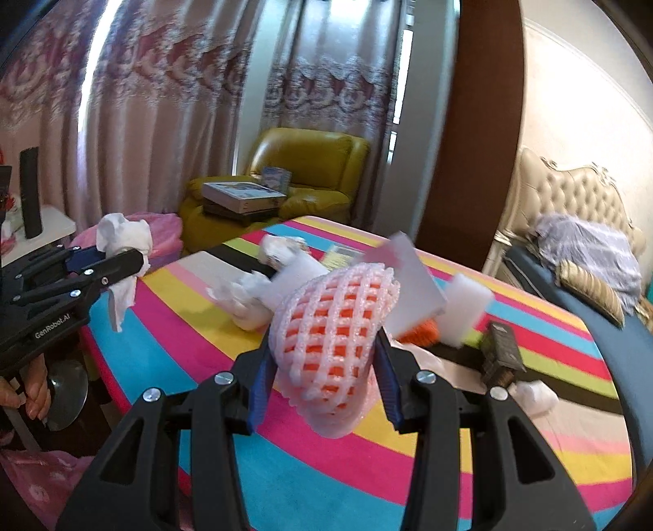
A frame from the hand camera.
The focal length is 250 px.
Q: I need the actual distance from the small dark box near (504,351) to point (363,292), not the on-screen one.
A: Around 21.6 centimeters.
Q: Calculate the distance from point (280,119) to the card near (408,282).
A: Around 208.9 centimeters.
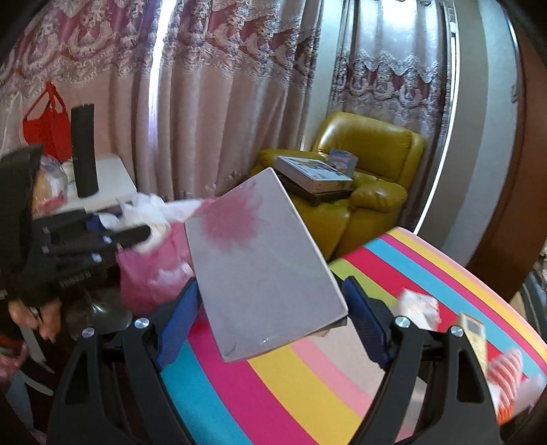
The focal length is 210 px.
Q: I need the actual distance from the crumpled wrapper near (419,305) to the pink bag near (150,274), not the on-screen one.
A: Around 30.1 centimeters.
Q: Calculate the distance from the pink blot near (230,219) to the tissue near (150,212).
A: Around 12.7 centimeters.
